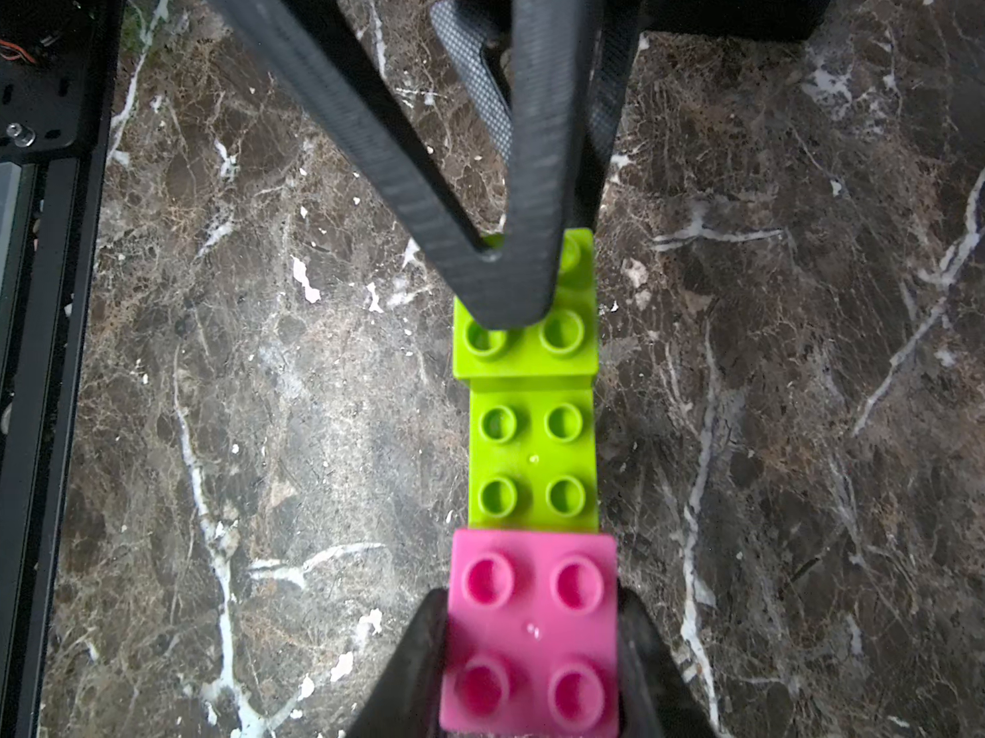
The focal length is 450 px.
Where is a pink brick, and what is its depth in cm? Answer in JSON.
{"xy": [528, 678], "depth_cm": 7.8}
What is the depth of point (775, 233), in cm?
24.9
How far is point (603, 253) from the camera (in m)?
0.25
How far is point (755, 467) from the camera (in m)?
0.23
